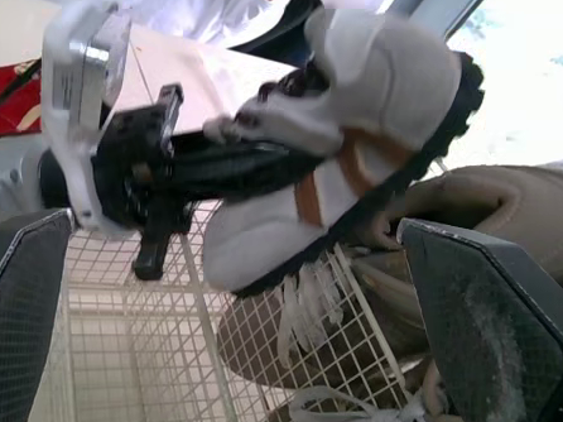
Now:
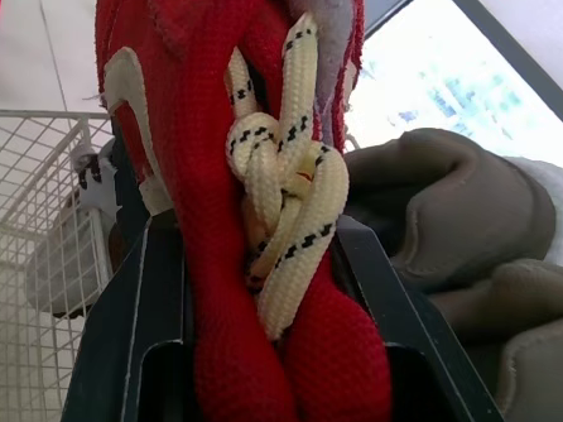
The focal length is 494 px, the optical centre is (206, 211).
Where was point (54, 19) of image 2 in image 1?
[153, 78]
